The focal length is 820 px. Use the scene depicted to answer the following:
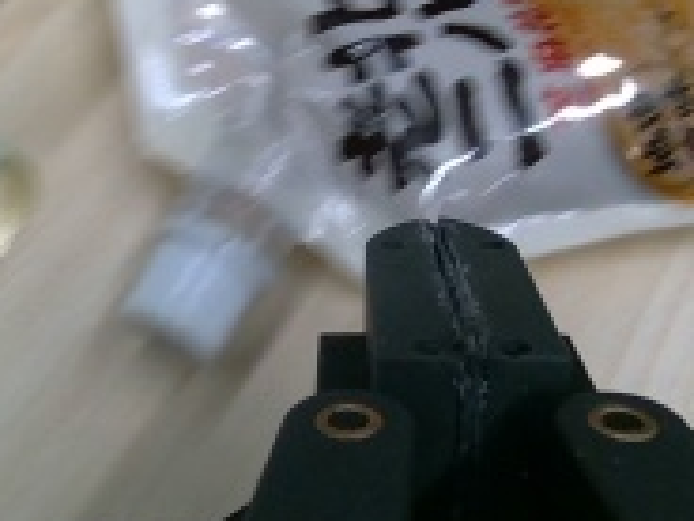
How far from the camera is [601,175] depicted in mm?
148

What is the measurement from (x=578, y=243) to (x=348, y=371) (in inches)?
3.16

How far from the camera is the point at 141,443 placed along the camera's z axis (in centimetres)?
13.5

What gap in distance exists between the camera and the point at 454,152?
0.142m

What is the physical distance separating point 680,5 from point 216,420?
118mm

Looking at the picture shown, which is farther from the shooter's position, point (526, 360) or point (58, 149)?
point (58, 149)

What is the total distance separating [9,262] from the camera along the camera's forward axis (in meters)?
0.143

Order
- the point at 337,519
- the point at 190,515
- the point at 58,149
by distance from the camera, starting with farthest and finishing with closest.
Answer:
the point at 58,149
the point at 190,515
the point at 337,519

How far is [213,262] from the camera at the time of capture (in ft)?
0.419

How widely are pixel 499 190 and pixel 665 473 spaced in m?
0.086

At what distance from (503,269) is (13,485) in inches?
3.45

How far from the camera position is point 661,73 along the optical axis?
15.1cm

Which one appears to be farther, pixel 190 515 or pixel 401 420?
pixel 190 515

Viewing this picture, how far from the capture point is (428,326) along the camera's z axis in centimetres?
7.9

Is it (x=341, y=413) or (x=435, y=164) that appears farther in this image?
(x=435, y=164)

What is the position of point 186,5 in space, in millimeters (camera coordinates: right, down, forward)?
(-30, -47, 152)

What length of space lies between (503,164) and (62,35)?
0.293 feet

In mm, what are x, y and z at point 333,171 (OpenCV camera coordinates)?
(-2, -15, 142)

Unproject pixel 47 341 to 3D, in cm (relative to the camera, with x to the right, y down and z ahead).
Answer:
(-5.0, 1.4, 13.9)

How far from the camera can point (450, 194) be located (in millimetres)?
143

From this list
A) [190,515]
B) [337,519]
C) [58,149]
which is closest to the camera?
[337,519]

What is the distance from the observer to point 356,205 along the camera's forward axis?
5.63 inches

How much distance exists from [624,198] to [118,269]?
92 mm
